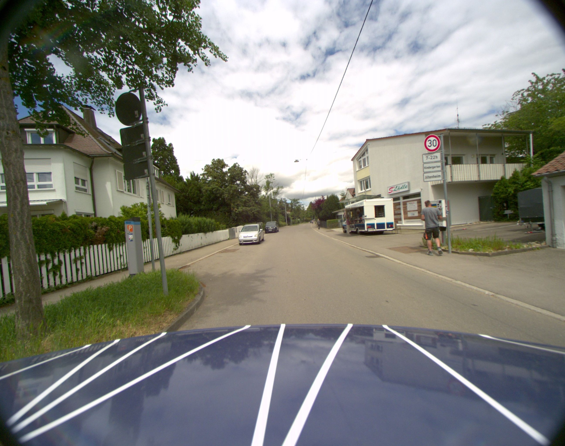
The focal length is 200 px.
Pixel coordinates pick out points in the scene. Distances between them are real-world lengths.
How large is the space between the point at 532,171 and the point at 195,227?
74.4 ft

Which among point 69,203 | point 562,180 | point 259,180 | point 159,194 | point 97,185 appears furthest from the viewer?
point 259,180

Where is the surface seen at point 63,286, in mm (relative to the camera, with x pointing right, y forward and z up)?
(-6216, 5596, -1721)

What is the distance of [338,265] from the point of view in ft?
24.8

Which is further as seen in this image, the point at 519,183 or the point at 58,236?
the point at 519,183

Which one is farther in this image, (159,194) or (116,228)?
(159,194)

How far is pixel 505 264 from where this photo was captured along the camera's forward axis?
580 centimetres

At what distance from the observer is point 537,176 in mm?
6706

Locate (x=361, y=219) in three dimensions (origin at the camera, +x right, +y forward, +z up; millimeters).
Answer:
(6355, 16124, 458)

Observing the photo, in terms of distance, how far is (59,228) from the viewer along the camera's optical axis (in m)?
5.65

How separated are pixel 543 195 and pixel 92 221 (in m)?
15.8

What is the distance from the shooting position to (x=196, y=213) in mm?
28676

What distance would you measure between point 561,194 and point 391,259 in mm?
5382

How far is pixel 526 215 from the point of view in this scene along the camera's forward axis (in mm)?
9872

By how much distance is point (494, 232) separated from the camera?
11711 mm

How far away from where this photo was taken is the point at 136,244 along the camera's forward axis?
5.92 m

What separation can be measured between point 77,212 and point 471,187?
28.1 m

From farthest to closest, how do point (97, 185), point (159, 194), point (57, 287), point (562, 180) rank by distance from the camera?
1. point (159, 194)
2. point (97, 185)
3. point (562, 180)
4. point (57, 287)

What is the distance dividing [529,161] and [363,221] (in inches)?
529

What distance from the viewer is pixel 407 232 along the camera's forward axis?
16.5 meters

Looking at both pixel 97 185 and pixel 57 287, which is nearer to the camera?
pixel 57 287

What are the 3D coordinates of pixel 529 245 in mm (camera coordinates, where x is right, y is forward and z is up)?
(9365, 7560, -771)

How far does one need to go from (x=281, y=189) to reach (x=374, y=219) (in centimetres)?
4169
